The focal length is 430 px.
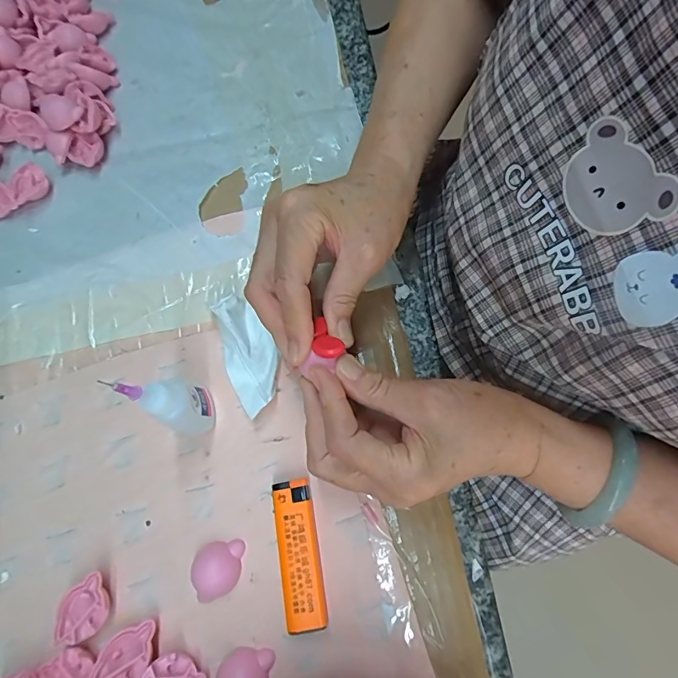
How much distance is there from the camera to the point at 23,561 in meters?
0.279

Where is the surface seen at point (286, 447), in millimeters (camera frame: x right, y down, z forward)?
(-34, 70, 281)

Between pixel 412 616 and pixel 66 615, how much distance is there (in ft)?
0.659

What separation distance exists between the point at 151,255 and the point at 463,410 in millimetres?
256

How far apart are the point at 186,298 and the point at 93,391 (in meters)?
0.089

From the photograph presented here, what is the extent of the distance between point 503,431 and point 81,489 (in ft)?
0.881

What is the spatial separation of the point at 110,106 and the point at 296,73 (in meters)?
0.164

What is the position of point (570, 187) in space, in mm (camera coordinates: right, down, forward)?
(112, -73, 201)

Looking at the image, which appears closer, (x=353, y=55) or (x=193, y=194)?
(x=193, y=194)

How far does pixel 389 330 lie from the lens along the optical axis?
30.3cm

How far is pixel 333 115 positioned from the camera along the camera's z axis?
0.356 meters

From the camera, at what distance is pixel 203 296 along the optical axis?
0.315 metres

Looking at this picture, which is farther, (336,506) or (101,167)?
(101,167)

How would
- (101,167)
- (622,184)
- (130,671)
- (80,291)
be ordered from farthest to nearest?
(101,167)
(80,291)
(130,671)
(622,184)

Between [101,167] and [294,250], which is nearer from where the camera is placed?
[294,250]

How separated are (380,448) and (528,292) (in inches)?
4.44

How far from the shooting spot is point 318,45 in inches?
15.01

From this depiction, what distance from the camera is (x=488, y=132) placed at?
230 millimetres

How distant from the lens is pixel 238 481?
0.279m

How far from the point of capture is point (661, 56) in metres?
0.159

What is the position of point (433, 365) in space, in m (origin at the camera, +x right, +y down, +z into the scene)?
(0.066, 0.018, 0.296)

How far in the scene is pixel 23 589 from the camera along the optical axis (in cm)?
27.5

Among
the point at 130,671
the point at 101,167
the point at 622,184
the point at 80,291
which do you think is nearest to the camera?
the point at 622,184
